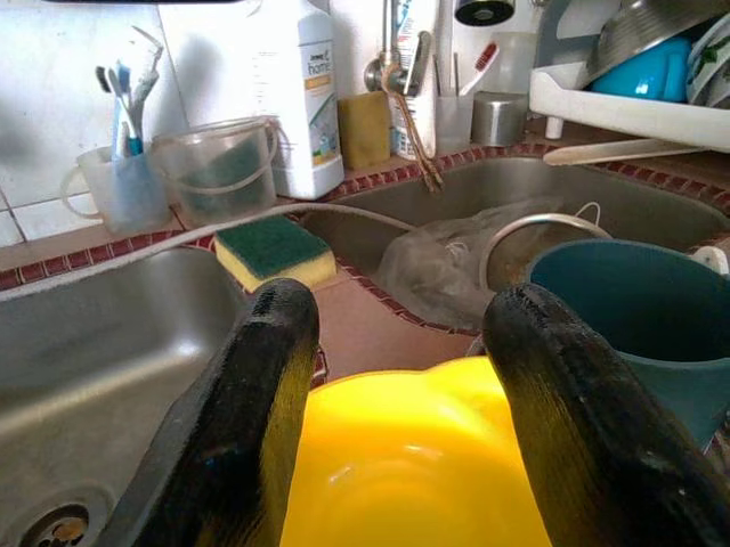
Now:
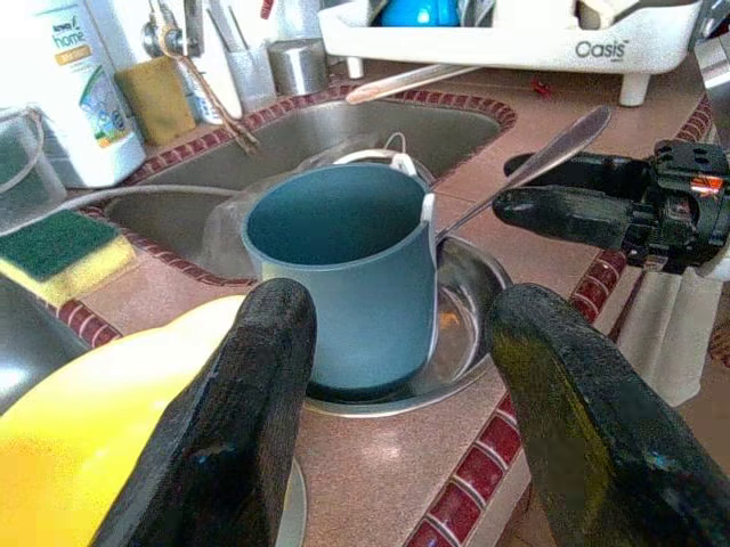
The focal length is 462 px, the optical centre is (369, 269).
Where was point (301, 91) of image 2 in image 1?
[493, 142]
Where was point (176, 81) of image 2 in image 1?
[383, 114]
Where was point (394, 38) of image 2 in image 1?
[606, 105]
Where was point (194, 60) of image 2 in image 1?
[408, 99]
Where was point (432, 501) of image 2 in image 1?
out of view
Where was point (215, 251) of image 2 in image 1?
[390, 281]
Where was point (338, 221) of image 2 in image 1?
[594, 299]
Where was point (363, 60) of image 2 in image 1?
[564, 122]
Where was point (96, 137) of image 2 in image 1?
[313, 154]
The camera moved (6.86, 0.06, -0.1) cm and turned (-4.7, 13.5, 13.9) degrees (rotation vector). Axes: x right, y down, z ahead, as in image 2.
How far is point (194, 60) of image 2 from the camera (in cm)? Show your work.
Match in image 1: (408, 99)
Lens distortion: small
With the camera's turn undone = (408, 99) rotated by (4.7, -13.5, -13.9) degrees = (250, 60)
Disparity in x = 250 − 194 = 56 px
Pixels from centre = 250 − 369 = -119 px
Depth = (focal length × move right − pixels from centre × move ahead) ÷ disparity = (462 × 6.86 − (-119) × (-0.1)) ÷ 56 = (3169.32 − 11.9) ÷ 56 = 3157.42 ÷ 56 = 56.4 cm
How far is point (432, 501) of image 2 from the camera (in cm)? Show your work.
Match in image 1: out of view, so can't triangulate
Estimated depth ≈ 18.4 cm
